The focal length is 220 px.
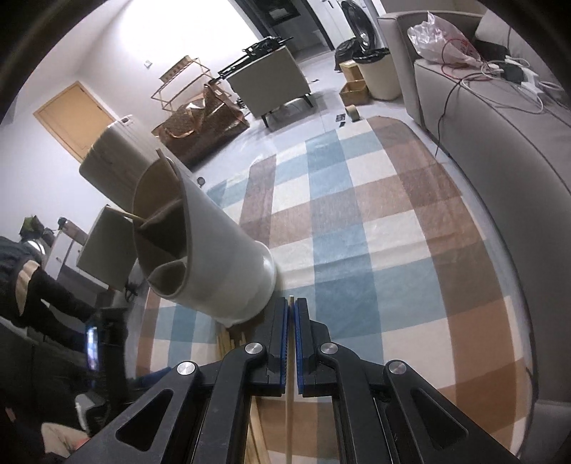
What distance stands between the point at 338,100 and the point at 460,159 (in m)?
1.014

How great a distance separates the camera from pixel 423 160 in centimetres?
24.9

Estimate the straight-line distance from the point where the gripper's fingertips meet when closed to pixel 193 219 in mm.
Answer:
106

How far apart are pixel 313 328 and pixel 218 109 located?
6.061ft

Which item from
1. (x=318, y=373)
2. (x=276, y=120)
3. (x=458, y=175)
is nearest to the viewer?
(x=318, y=373)

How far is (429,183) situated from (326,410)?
0.280 meters

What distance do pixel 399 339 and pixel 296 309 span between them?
0.396ft

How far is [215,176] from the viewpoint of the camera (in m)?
1.383

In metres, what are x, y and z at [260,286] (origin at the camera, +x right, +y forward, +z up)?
(-0.034, 0.237, -0.042)

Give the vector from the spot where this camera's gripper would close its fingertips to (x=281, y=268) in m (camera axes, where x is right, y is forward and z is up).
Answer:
(-0.014, 0.144, 0.010)

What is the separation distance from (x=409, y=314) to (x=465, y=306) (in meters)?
0.058

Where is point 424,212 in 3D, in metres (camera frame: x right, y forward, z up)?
(0.152, 0.216, 0.041)

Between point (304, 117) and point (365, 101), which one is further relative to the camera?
point (304, 117)

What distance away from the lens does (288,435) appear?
0.524 feet

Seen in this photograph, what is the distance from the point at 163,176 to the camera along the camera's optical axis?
0.607 feet

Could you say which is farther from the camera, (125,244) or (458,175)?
(125,244)

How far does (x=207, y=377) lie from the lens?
0.066m

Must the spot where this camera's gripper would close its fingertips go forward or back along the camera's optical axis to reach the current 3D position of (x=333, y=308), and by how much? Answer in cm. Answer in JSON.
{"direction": "forward", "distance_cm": 8.7}

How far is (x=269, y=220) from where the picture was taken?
1.080ft

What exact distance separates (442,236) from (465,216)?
43mm

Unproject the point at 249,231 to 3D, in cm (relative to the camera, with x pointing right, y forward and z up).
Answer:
(-6.6, 33.9, 2.5)

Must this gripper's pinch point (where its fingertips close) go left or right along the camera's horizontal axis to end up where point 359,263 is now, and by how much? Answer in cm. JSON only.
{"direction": "right", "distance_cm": 7.1}

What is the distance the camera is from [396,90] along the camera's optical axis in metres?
0.888

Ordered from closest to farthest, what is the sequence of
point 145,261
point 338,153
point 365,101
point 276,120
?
point 145,261, point 338,153, point 365,101, point 276,120

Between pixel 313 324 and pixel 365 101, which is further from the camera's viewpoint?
pixel 365 101

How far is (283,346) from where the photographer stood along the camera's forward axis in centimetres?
8.4

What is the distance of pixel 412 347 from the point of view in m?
0.160
